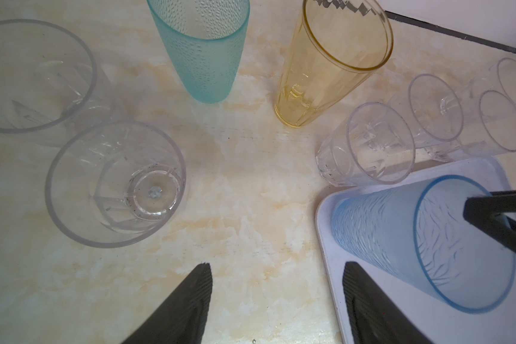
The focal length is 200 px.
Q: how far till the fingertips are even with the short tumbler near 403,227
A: 4.3 cm
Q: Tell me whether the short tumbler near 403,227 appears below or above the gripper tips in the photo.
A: above
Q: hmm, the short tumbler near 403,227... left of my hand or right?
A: right
